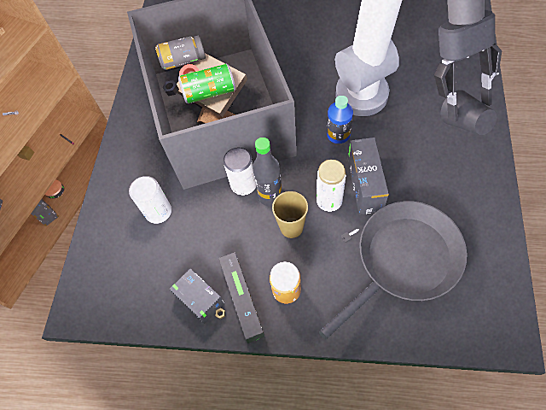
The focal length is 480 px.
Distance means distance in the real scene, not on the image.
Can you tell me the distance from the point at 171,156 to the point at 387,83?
0.618 meters

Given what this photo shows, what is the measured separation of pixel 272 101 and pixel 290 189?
27.0 centimetres

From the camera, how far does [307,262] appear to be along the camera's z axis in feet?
3.677

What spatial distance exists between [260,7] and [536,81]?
166.3cm

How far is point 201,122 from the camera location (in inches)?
48.39

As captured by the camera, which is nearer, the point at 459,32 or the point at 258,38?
the point at 459,32

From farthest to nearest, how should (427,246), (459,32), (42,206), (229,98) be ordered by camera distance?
(42,206), (229,98), (427,246), (459,32)

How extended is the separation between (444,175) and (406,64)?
37.3 centimetres

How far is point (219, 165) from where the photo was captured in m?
1.184

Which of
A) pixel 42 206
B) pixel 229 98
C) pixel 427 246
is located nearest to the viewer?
pixel 427 246

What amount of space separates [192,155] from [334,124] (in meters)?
0.356

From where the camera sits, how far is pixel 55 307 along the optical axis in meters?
1.116

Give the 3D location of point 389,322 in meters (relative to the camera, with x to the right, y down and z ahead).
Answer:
(0.255, 0.257, 1.046)

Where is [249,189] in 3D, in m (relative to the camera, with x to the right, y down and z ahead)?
(-0.057, -0.039, 1.190)

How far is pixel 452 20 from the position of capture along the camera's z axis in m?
0.834

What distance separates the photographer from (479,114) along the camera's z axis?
2.973ft

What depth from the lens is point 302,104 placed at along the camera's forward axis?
132.6 centimetres

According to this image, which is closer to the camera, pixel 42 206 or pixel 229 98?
pixel 229 98

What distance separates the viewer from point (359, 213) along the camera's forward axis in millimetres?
1161

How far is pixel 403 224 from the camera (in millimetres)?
1143

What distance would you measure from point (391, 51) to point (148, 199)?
0.675m

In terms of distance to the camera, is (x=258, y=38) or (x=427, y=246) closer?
(x=427, y=246)

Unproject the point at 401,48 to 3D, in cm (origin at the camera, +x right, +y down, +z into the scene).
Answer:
(37.6, -45.9, 139.6)
